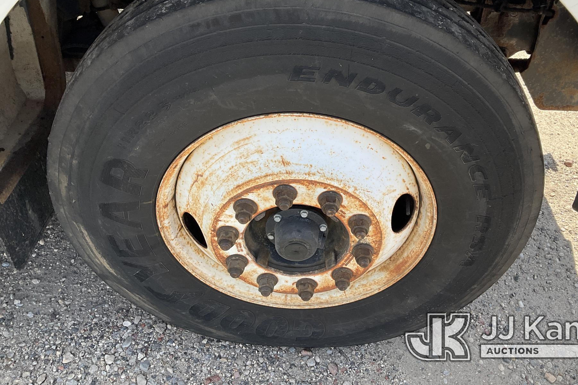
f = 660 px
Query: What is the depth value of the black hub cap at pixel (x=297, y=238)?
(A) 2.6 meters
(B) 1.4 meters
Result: (B)
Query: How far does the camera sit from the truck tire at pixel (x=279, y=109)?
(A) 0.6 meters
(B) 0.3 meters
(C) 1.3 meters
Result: (C)
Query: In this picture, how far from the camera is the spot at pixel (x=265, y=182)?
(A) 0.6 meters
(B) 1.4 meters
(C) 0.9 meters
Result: (B)
